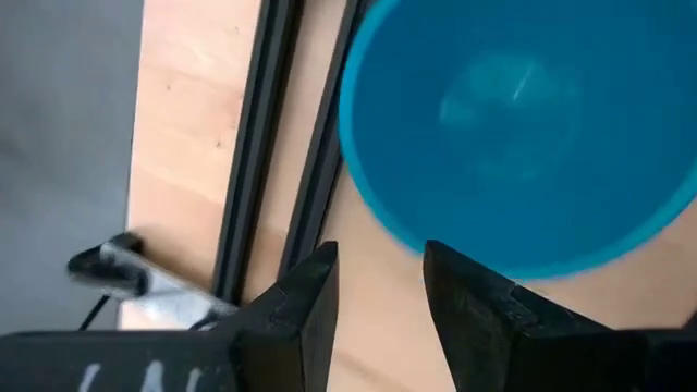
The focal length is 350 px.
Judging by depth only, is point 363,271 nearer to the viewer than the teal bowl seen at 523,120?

No.

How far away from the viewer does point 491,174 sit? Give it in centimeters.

Estimated at 21.8 cm.

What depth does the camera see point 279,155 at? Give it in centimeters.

Approximately 26.4 cm.

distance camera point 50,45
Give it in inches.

47.1 in.

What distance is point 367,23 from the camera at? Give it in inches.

6.5 in.

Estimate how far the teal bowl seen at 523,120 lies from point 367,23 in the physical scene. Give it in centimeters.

It comes to 11.0 cm.

